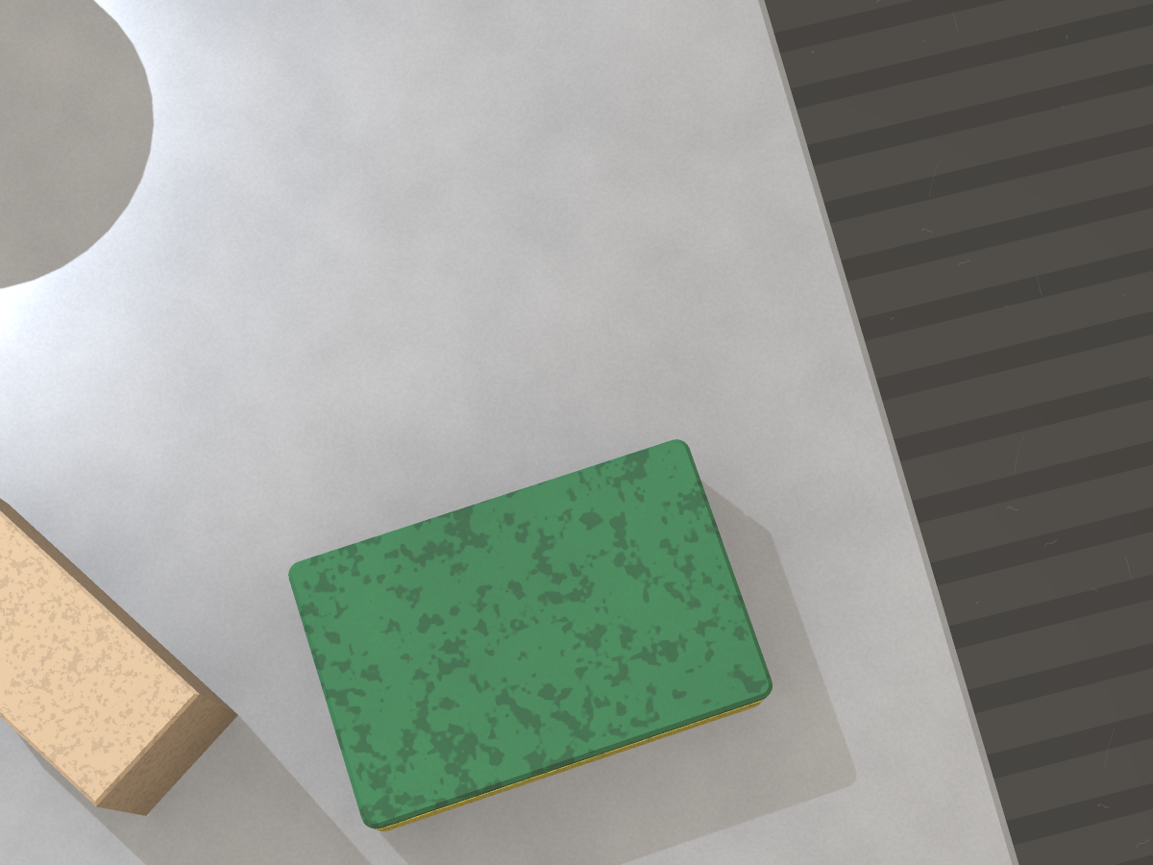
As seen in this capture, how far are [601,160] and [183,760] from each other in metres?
0.18

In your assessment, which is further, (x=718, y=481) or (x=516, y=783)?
(x=718, y=481)

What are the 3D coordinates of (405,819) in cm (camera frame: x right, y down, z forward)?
(-3.8, 8.7, 44.6)

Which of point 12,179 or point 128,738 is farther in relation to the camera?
point 12,179

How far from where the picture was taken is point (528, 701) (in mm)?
449

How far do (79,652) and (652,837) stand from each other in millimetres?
140

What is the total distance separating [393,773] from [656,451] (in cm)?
9.5

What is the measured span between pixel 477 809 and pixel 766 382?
0.13 meters

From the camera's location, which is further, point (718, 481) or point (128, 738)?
point (718, 481)

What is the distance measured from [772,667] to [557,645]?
5.7 cm

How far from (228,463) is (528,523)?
81 millimetres

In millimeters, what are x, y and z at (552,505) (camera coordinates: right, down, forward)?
(-5, 17, 460)

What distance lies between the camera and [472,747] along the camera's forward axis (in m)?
0.45

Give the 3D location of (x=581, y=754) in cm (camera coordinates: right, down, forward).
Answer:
(0.1, 7.2, 44.7)

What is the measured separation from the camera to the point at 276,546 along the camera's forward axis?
482 mm

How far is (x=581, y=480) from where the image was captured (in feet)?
1.51

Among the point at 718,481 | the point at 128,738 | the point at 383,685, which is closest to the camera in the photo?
the point at 128,738

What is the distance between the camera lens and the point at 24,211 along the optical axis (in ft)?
1.65

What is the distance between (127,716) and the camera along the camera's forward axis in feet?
1.38

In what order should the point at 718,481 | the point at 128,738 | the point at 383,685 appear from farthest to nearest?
the point at 718,481, the point at 383,685, the point at 128,738

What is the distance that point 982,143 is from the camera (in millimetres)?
1401

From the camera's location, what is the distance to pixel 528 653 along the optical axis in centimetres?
45.2

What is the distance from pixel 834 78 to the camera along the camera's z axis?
1.41 metres
